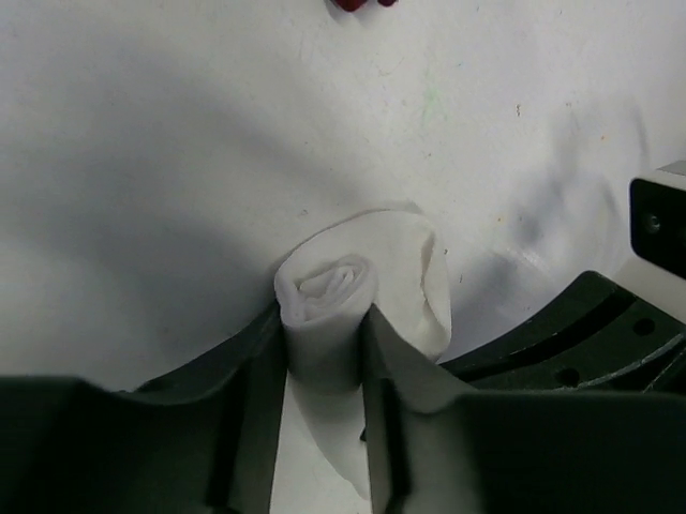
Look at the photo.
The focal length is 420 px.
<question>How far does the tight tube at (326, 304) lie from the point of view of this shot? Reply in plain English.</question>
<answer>The camera depth at the tight tube at (326, 304) is 5.1 inches.</answer>
